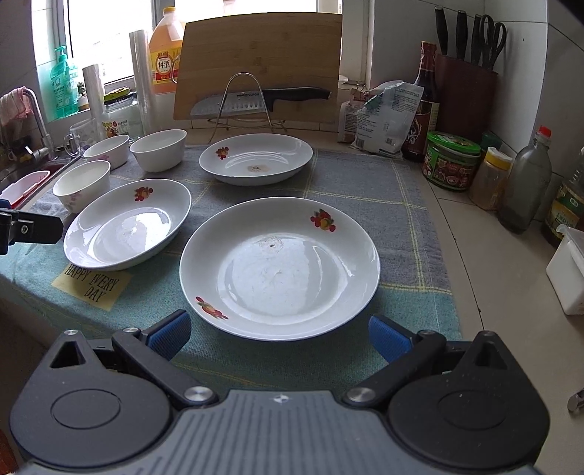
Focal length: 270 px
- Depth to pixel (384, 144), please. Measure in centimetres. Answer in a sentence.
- The picture puts pixel (384, 144) at a depth of 48.1 cm.
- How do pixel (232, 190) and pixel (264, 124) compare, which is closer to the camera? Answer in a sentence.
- Of pixel (232, 190) and pixel (264, 124), the lower depth value goes to pixel (232, 190).
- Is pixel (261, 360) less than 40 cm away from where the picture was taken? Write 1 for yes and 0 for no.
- 1
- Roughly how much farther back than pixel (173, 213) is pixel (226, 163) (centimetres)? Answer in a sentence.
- The front-to-back separation from pixel (173, 213) back to pixel (226, 163) is 11.6 cm.
